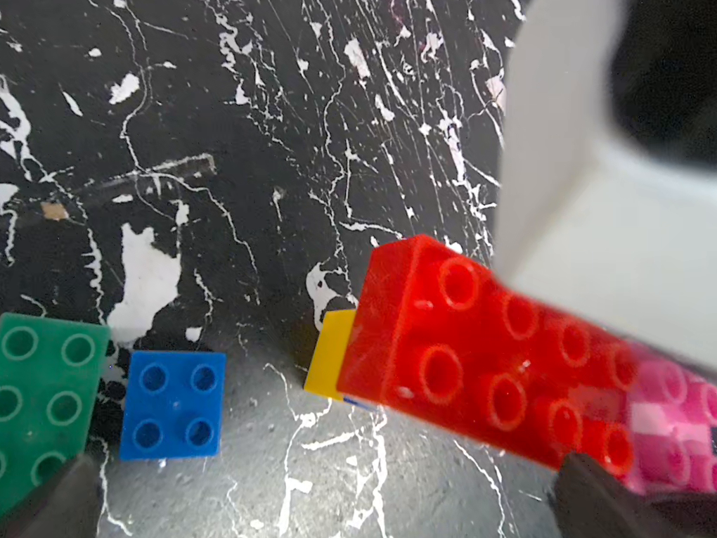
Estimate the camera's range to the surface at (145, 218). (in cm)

17.7 centimeters.

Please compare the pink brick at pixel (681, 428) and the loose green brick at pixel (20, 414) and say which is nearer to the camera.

The pink brick.

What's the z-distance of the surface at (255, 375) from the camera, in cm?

19.1 centimeters.

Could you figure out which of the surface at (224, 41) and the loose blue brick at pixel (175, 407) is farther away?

The surface at (224, 41).

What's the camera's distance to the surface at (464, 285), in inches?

3.8 inches.

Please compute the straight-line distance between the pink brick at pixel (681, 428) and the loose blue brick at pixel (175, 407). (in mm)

141 millimeters.

